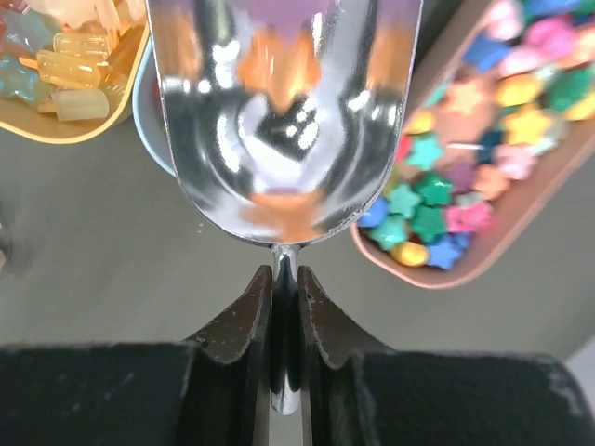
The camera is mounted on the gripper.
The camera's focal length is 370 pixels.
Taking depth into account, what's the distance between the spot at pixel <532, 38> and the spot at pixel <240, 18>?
17.9 cm.
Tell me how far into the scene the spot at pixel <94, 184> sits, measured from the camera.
22.2 cm.
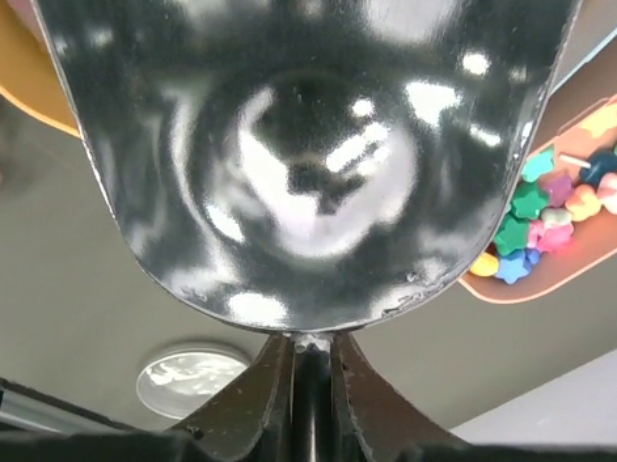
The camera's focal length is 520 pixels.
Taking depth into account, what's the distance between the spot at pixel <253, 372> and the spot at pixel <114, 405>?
33.9 cm.
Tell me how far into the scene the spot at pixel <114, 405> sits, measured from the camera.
39.7 cm.
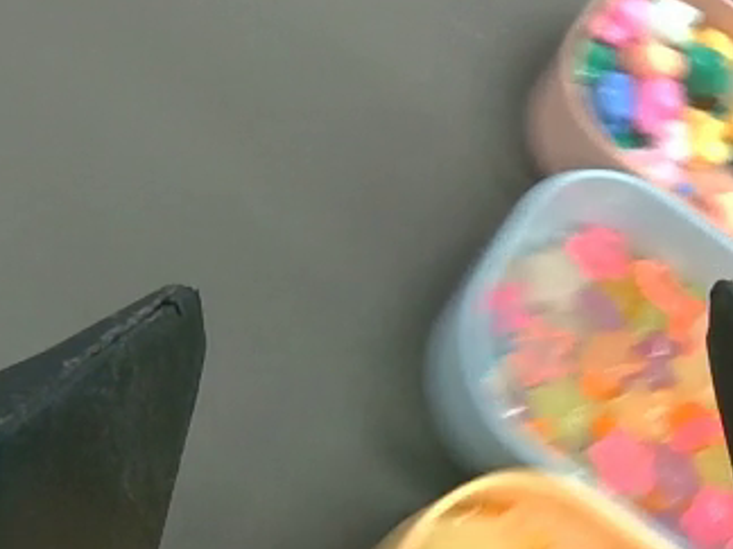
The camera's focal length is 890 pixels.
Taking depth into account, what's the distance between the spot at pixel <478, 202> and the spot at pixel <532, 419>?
8.1 cm.
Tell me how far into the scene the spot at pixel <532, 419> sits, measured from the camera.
25.6 cm.
